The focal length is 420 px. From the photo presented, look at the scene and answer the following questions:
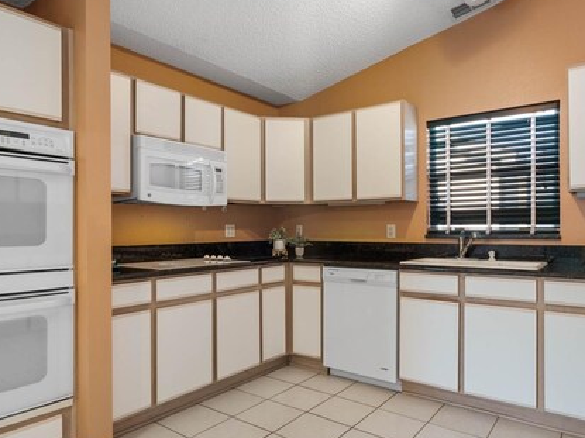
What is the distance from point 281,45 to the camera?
340 cm

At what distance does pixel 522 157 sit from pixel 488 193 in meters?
0.35

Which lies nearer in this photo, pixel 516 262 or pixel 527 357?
pixel 527 357

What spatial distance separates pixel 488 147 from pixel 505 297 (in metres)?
1.31

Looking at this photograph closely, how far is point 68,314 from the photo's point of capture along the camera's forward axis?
2095 mm

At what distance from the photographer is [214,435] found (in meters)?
2.37

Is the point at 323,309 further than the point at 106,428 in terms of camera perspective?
Yes

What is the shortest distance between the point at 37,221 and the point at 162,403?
1.33 meters

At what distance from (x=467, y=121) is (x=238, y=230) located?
2.21 meters

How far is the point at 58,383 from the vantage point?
6.73 ft

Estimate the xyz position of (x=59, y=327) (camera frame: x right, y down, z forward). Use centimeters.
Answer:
(-116, 55, 207)

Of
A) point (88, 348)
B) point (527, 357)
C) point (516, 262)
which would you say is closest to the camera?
point (88, 348)

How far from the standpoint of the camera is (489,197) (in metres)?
3.27

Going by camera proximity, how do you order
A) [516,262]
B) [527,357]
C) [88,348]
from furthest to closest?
[516,262]
[527,357]
[88,348]

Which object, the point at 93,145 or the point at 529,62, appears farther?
the point at 529,62

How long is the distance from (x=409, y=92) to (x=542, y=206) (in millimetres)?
1428

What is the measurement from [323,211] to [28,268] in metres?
2.68

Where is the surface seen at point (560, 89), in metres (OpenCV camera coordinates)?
(1.88, -0.91, 2.95)

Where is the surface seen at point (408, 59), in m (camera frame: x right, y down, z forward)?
(1.00, -1.38, 3.65)

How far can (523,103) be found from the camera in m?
3.08

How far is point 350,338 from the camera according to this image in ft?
10.4

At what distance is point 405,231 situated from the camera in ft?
11.9

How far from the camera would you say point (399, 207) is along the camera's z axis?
3.67 m
